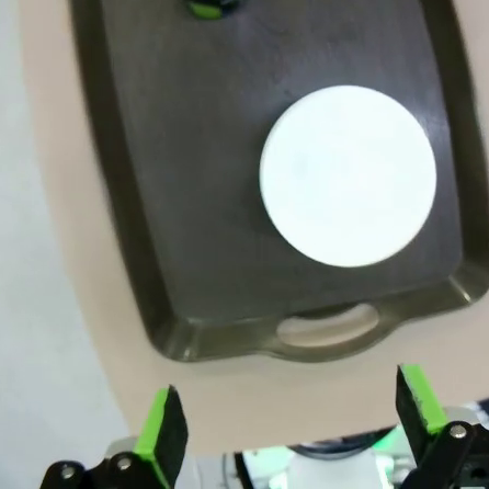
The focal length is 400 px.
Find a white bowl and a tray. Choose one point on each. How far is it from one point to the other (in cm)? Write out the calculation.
White bowl: at (348, 171), depth ≈ 24.5 cm
Tray: at (186, 93), depth ≈ 28.0 cm
Offset in the image plane ≈ 12.9 cm
Depth offset = 28.0 - 24.5 = 3.5 cm
Total distance = √(offset in the image plane² + depth offset²) = √(12.9² + 3.5²) = 13.4 cm
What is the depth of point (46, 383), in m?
0.387
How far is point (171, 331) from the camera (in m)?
0.317
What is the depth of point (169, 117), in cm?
28.4
